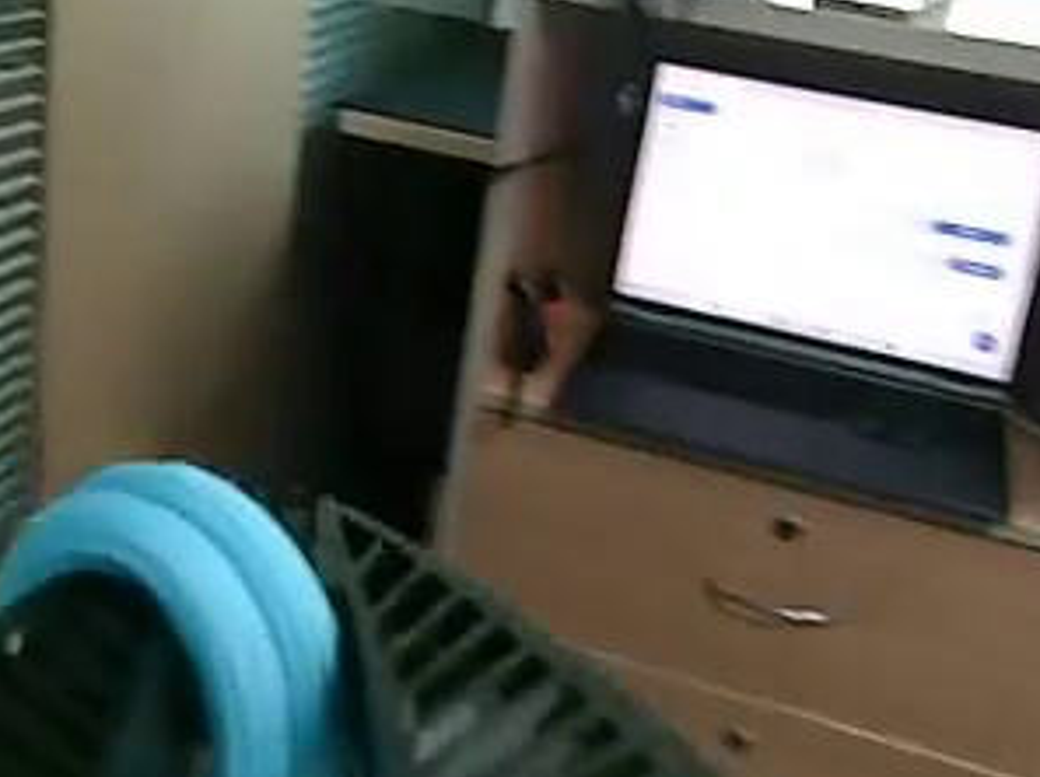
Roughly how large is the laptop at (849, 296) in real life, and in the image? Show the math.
Real size ≈ 40.4 cm
Edges: (617, 254), (1023, 329)
Size in the image = √((1023 - 617)² + (329 - 254)²) = 413 px
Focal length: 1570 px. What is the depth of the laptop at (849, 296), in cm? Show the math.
Depth = focal length × real size / size in the image = 1570 × 40.4 / 413 = 153.6 cm
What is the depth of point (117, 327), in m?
1.484
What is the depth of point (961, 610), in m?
1.374
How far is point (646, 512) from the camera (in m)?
1.432
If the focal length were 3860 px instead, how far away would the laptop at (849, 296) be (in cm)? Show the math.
Depth = focal length × real size / size in the image = 3860 × 40.4 / 413 = 377.6 cm
